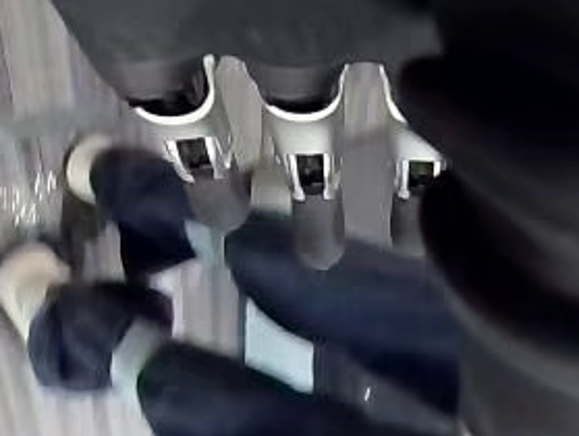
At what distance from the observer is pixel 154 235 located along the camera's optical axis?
83.4cm

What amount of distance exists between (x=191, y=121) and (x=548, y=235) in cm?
9.4

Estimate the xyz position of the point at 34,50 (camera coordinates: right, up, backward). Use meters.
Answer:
(-0.274, 0.175, -0.803)

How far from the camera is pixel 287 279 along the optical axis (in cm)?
73.6

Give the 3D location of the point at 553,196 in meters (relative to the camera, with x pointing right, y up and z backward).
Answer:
(0.027, 0.002, -0.063)

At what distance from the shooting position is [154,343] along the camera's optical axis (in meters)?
0.716

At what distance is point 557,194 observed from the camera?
0.206ft

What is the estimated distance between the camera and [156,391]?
0.664 m

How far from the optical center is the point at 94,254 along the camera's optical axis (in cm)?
94.1

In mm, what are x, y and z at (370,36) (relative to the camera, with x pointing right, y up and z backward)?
(11, 23, -88)

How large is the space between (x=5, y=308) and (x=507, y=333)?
2.830 feet

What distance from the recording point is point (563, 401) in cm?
10.4

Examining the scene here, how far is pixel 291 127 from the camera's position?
16.7cm

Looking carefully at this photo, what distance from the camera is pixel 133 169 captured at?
84.2cm

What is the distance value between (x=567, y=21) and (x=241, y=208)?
160 millimetres
